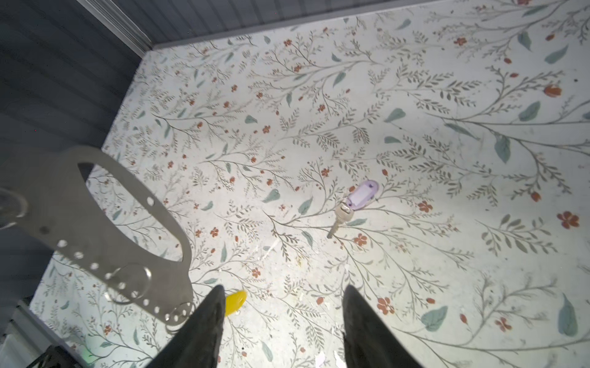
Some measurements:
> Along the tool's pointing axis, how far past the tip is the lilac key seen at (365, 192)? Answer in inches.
7.7 in.
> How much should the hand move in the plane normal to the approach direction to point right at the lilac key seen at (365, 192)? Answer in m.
Right: 0.112 m / down: 0.057 m.
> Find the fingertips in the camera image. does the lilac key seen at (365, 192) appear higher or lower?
Higher.
